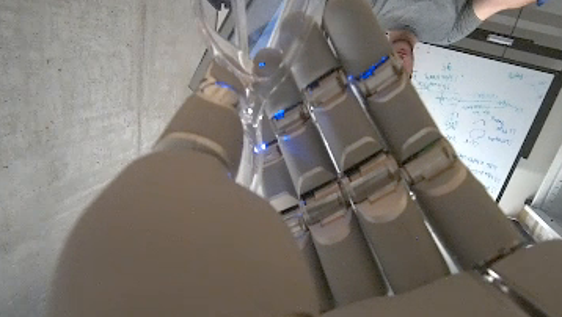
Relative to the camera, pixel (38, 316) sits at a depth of 1.41 m.
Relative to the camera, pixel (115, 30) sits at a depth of 1.55 m.
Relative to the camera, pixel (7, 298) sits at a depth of 1.25 m.
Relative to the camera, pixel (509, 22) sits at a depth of 1.87 m.
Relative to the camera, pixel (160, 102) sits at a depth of 1.99 m.
